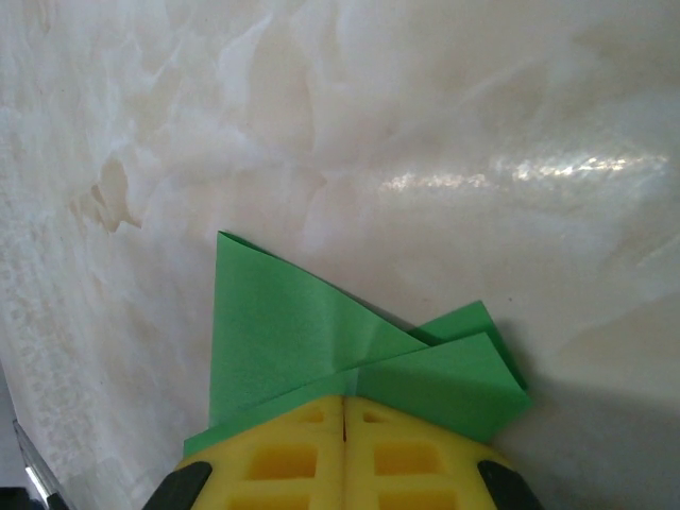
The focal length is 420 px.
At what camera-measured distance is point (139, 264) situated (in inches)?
6.20

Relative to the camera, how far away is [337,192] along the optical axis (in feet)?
0.270

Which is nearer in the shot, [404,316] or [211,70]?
[404,316]

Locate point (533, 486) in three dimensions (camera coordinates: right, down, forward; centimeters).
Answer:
(3.2, 3.7, 6.7)

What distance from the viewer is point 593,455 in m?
0.060

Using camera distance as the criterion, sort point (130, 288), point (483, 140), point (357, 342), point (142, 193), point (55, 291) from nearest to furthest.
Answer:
point (483, 140)
point (357, 342)
point (142, 193)
point (130, 288)
point (55, 291)

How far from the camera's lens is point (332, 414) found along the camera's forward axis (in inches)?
3.14

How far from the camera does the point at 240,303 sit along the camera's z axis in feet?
0.363

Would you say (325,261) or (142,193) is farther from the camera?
(142,193)

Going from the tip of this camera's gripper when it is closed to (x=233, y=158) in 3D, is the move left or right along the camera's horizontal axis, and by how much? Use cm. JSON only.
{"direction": "left", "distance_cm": 2.7}

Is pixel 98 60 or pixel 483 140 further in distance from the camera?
pixel 98 60

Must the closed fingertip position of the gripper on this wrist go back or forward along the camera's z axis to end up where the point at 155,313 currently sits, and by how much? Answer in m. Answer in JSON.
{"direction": "forward", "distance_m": 0.065}

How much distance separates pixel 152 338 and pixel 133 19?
0.366ft

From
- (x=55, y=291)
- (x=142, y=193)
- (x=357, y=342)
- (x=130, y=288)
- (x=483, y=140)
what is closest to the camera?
(x=483, y=140)

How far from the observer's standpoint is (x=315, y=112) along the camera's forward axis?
3.20 inches

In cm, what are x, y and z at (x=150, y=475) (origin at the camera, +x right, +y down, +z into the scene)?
(-9.6, 10.9, 20.9)

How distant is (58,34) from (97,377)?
0.175 m

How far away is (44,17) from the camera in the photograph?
0.168 meters

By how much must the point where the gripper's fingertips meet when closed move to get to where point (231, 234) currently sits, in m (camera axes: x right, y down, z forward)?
(-0.029, -0.042, 0.017)

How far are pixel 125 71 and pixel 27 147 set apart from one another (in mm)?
146

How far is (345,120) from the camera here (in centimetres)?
7.7

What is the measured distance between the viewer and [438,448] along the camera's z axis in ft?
0.224

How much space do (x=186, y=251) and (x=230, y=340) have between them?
33 mm

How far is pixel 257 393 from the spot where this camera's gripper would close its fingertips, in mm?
31

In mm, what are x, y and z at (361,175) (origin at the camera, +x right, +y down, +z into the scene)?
(4, -15, 77)

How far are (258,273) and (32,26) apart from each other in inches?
6.81
